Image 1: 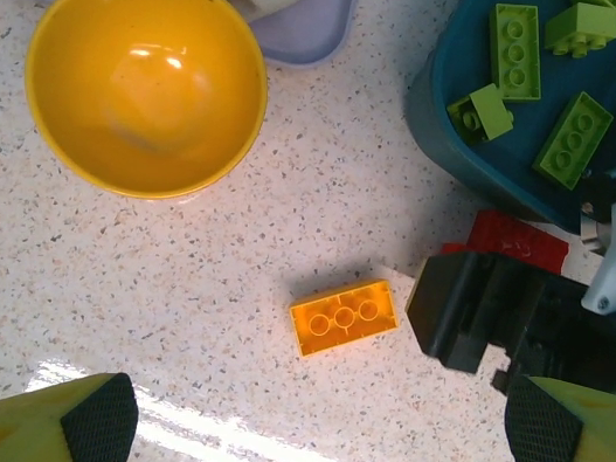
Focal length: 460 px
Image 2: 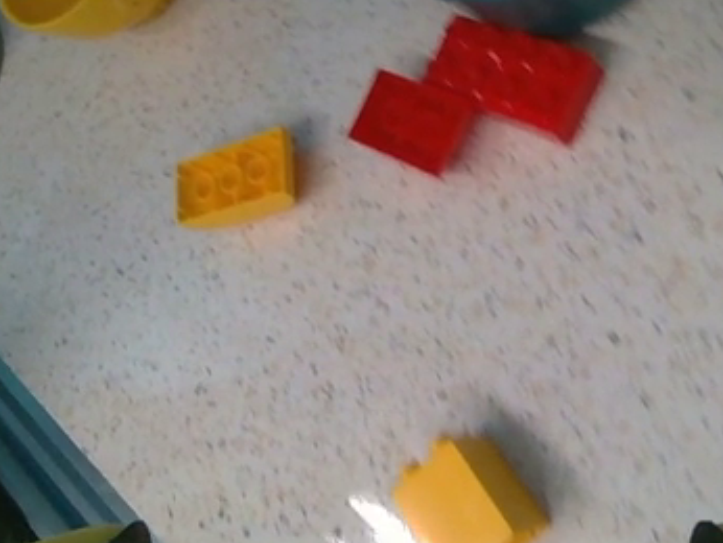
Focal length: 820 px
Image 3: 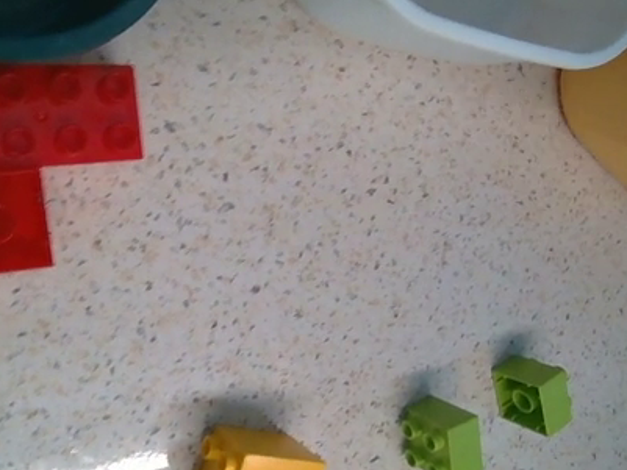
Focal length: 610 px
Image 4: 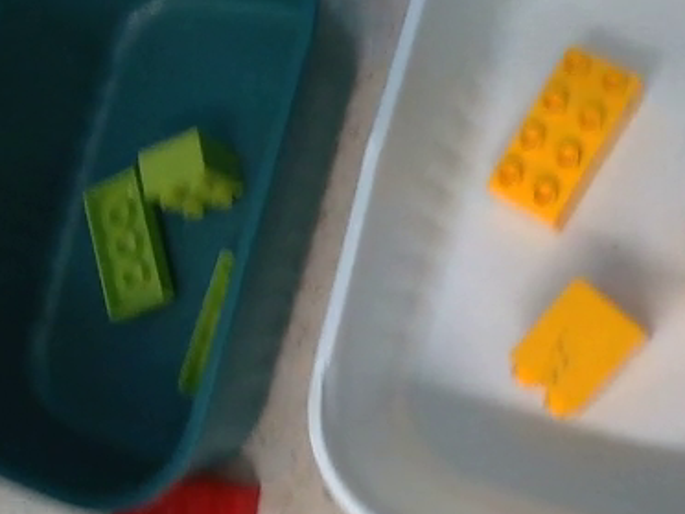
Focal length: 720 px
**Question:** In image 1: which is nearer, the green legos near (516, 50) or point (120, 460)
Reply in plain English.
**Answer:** Point (120, 460) sits closer.

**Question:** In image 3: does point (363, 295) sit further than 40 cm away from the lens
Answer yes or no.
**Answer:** no

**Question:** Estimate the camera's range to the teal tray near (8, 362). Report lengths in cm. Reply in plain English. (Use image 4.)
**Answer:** That's 37.3 cm.

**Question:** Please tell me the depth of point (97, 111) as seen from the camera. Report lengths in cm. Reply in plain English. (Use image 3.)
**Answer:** About 19.8 cm.

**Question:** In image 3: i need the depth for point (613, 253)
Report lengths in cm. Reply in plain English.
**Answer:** It's about 37.8 cm away.

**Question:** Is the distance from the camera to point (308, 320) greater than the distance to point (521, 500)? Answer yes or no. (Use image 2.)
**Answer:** yes

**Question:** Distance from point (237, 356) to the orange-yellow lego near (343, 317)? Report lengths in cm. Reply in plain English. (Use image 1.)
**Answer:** 7.1 cm or so.

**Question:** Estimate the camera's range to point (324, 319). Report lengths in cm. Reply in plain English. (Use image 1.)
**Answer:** 27.5 cm.

